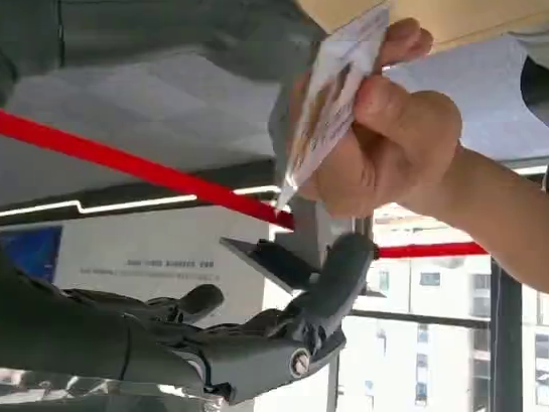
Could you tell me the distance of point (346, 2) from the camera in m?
0.47

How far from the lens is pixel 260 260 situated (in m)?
1.13

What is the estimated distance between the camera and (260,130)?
2616mm

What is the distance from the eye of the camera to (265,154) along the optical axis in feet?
9.78
